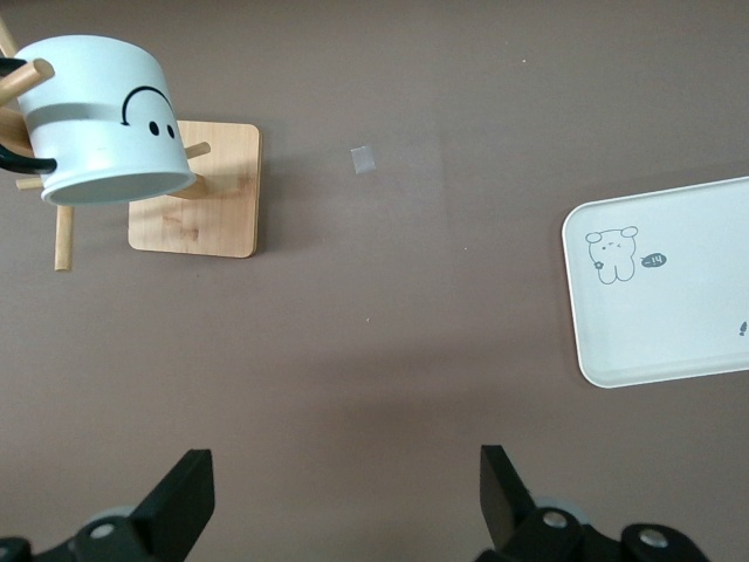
1. In inches, what are the coordinates of the wooden peg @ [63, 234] in a camera-aligned frame (x right, y down, z forward) whose origin is the gripper's fingertip point?
(-8.5, -3.9, 6.3)
2. Find the displacement vector from the gripper fingertips to the cup, in inches, with components along the camera axes, x right, y down, z forward.
(-6.2, -6.4, 4.2)
